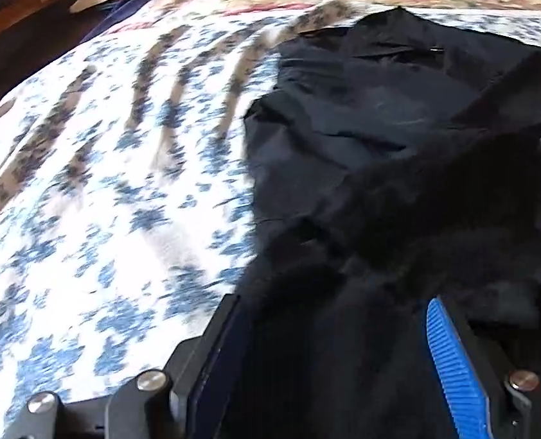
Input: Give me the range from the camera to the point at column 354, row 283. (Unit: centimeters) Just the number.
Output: 18.5
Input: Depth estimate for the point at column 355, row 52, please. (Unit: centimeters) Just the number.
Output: 47.0
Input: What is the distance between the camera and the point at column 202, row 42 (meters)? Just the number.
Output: 0.603
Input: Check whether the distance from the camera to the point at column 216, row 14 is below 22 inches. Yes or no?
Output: No
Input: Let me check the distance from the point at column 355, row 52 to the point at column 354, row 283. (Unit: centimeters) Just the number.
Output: 38.3
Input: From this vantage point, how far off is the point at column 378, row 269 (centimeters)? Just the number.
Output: 14.3
